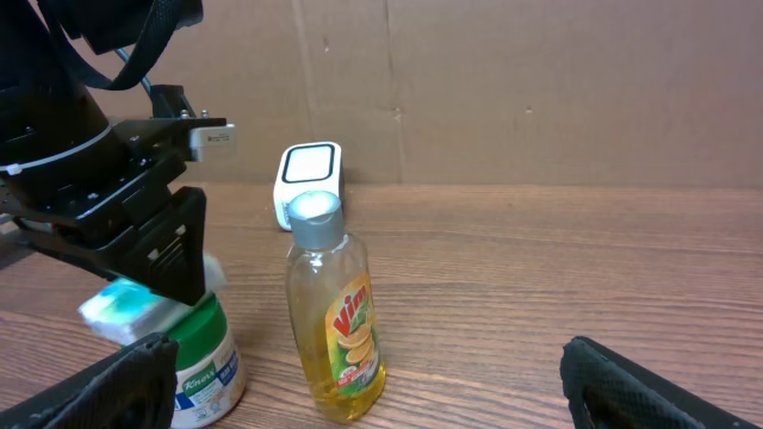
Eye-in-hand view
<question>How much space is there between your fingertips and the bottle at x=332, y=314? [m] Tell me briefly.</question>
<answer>My estimate: 0.138m.</answer>
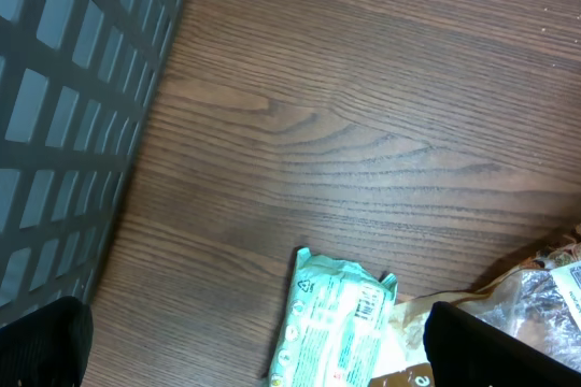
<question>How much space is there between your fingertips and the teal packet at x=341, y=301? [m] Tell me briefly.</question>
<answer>My estimate: 0.181m.</answer>
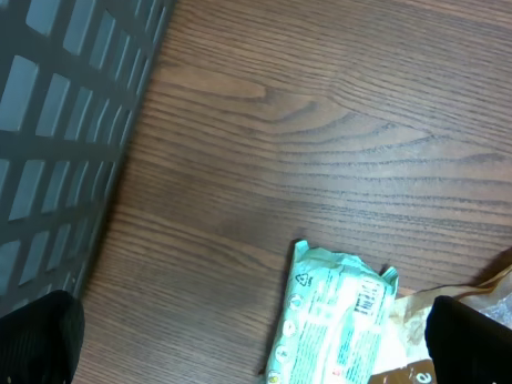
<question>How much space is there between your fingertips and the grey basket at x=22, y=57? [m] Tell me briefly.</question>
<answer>My estimate: 0.110m.</answer>
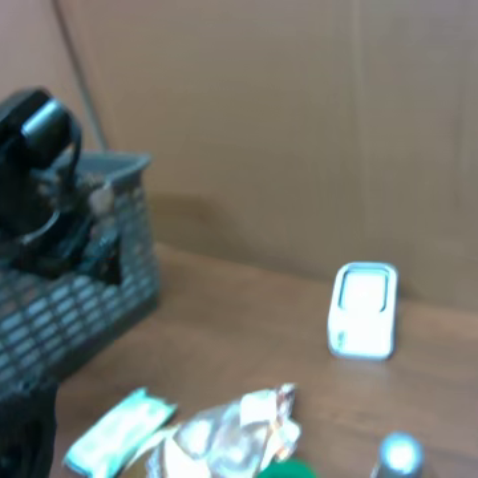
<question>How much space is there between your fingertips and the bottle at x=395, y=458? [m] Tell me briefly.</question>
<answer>My estimate: 0.259m.</answer>
